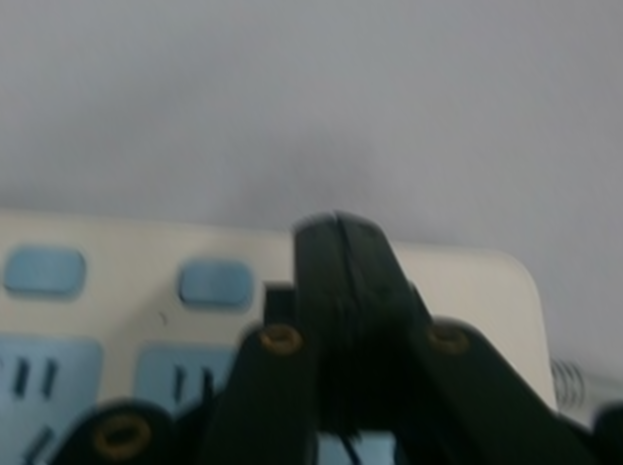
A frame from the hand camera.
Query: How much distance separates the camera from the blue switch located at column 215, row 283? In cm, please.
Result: 12.6
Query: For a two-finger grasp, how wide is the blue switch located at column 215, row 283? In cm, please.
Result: 1.2
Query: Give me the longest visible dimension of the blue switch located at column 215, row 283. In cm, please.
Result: 1.8
